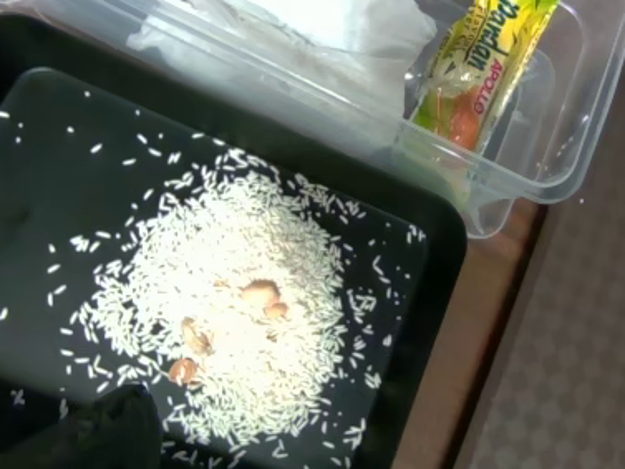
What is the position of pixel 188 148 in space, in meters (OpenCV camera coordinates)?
(-0.069, -0.049, 0.320)

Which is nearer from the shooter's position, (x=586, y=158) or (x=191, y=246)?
(x=586, y=158)

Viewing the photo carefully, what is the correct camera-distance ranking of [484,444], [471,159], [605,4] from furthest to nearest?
[484,444], [605,4], [471,159]

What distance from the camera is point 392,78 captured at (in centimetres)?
29.8

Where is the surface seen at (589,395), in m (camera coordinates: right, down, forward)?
(0.174, 0.102, 0.318)

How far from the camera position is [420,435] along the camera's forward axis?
309 mm

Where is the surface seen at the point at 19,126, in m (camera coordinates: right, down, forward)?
(-0.155, -0.058, 0.315)

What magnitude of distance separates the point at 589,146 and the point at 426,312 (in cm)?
13.0

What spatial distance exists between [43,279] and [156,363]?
2.85 inches

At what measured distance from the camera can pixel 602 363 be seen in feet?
1.054

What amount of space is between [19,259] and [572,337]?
1.046ft

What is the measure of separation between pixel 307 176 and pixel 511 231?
0.134 m

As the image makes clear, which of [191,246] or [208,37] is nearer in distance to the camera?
[208,37]

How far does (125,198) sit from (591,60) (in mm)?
262

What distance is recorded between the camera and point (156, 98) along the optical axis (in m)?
0.314

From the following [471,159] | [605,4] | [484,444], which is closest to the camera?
[471,159]

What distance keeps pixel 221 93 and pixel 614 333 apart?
0.283 metres

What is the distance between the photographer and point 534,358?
0.318 metres

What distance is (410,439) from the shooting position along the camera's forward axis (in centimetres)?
30.8

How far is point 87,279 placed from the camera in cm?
30.5

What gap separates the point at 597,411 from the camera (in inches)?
12.47

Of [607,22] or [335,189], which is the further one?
[335,189]

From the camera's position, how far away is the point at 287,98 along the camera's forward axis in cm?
27.1
